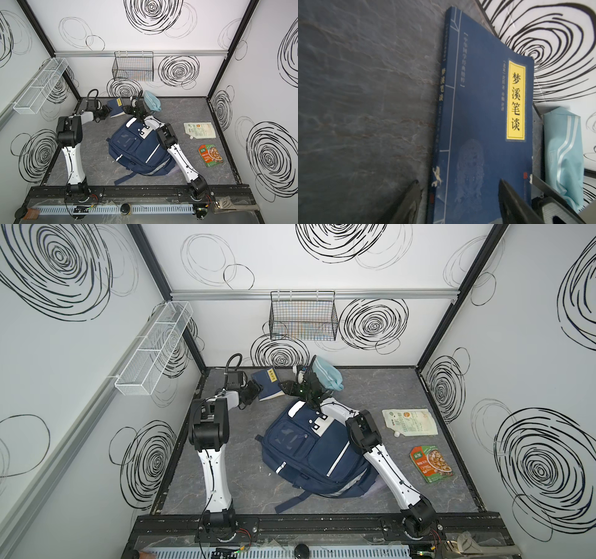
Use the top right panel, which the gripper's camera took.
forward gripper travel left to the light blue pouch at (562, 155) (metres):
0.165
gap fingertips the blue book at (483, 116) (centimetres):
6.4
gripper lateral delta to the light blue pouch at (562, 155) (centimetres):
right by 25.3
